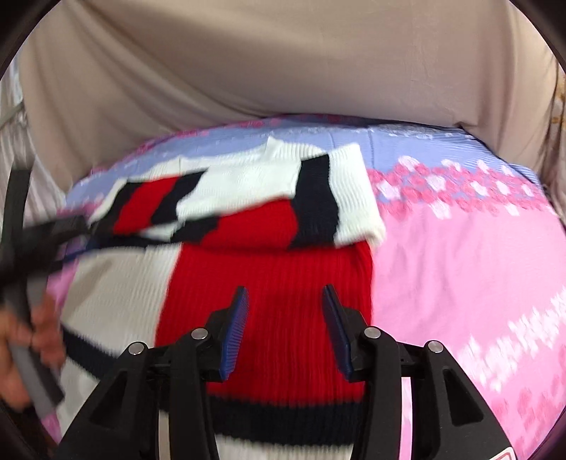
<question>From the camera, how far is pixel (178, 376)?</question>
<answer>5.2cm.</answer>
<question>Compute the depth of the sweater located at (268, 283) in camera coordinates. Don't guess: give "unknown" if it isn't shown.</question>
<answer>20.6cm.</answer>
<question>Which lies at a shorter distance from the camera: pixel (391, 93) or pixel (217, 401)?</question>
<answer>Pixel (217, 401).</answer>
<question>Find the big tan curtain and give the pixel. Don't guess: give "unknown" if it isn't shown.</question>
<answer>(283, 63)</answer>
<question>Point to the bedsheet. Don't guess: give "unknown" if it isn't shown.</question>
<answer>(460, 255)</answer>
